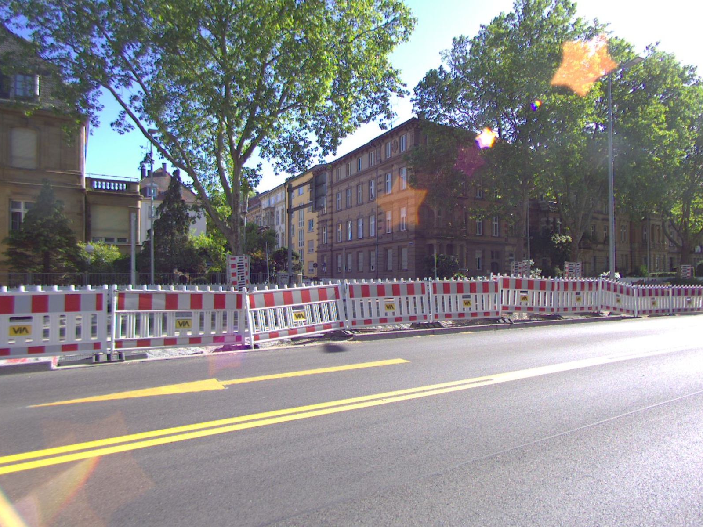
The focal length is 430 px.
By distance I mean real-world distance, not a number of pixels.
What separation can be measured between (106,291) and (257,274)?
8.30 meters

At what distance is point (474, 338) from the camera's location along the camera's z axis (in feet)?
28.4

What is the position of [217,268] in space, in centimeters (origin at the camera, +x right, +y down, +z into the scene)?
(-869, 28, 2780)

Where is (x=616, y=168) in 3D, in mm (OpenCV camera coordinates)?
(17175, -5940, 28834)

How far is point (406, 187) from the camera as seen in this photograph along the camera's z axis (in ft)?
131

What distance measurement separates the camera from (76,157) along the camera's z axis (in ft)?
84.8

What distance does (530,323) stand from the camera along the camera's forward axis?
11.5 metres

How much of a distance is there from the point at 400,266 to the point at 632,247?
40.8 metres

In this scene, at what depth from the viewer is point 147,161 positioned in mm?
19829

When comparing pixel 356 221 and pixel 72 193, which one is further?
pixel 356 221

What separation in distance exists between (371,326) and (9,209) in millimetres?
24132

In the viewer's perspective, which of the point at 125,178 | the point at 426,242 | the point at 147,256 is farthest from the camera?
the point at 426,242

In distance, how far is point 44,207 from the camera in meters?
20.3

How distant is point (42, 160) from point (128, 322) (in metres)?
16.0

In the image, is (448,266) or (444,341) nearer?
(444,341)

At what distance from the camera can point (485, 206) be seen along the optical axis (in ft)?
122

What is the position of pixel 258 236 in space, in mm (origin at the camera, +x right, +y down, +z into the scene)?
(-6645, -1895, 30667)

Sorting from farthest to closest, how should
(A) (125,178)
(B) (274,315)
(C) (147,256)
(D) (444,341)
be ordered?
1. (A) (125,178)
2. (C) (147,256)
3. (B) (274,315)
4. (D) (444,341)

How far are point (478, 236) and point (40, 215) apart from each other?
37.6m

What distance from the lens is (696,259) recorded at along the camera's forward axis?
6626 centimetres

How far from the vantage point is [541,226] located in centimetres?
5149

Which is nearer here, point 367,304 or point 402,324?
point 402,324

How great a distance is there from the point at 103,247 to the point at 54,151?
21.6 ft
